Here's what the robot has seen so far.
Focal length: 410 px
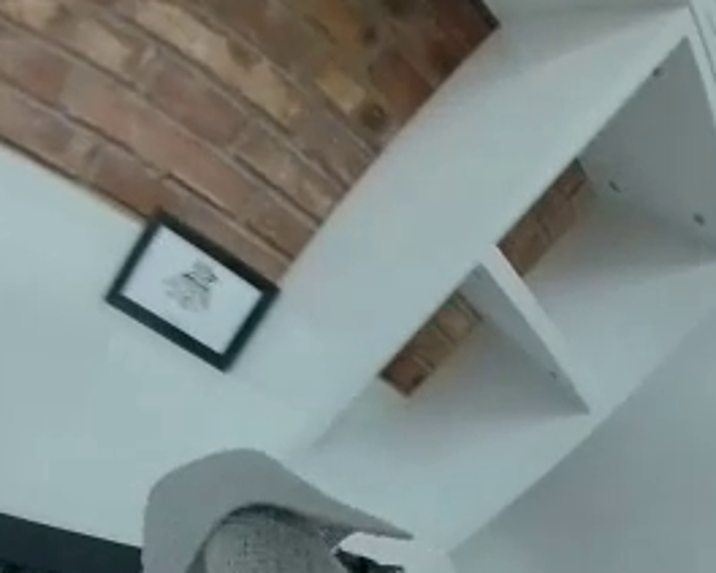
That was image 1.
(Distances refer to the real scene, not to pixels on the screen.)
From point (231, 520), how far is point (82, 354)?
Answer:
about 28.3 cm
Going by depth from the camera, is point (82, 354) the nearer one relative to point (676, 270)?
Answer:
yes
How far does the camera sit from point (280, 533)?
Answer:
about 8.5 cm
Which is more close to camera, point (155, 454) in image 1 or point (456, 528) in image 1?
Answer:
point (155, 454) in image 1
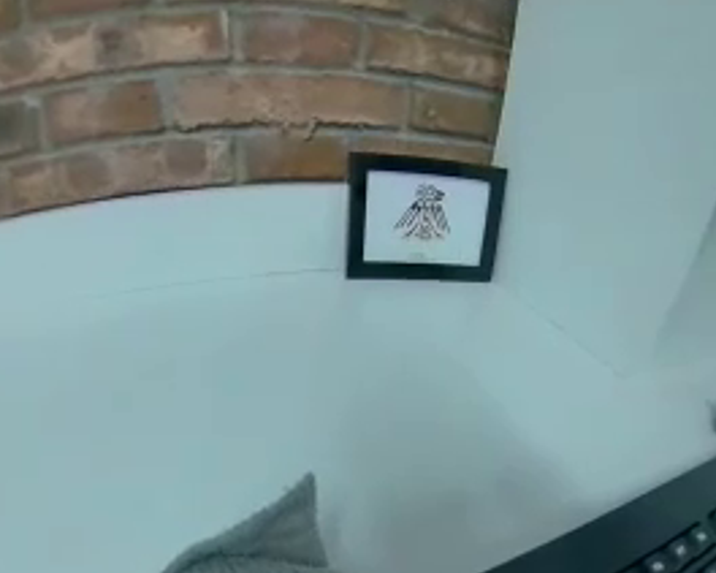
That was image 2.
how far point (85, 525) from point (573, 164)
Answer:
about 42.3 cm
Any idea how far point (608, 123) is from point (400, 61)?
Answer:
about 22.6 cm
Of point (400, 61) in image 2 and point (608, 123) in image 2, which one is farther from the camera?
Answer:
point (400, 61) in image 2
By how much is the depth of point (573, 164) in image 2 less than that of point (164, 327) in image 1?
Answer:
6.5 cm
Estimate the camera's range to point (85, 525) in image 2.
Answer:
about 13.2 cm
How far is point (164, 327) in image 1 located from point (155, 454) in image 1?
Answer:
about 18.9 cm
